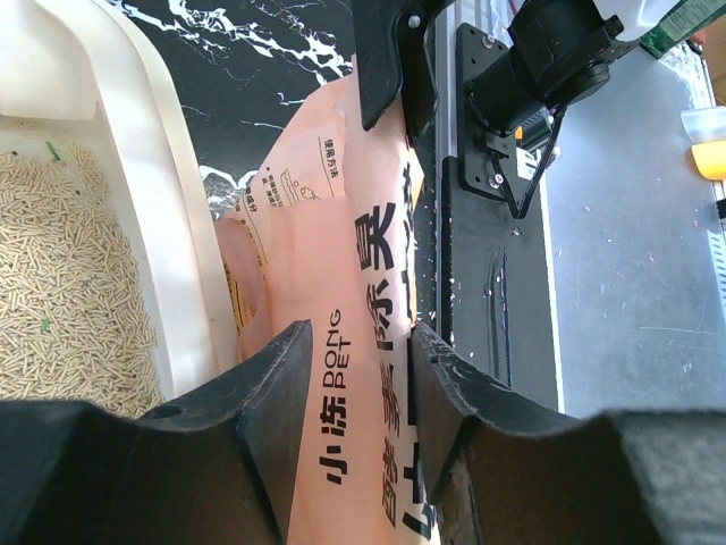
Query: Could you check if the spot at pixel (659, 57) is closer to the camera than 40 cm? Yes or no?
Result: No
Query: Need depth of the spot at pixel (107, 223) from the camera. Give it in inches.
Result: Roughly 10.4 in
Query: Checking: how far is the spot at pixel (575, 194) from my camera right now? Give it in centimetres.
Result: Roughly 49.8 cm
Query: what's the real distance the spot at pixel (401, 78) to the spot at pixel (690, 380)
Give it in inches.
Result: Roughly 21.7 in
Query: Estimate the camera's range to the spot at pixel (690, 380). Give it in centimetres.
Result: Roughly 51.1 cm
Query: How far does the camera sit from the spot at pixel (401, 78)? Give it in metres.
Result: Roughly 0.145 m
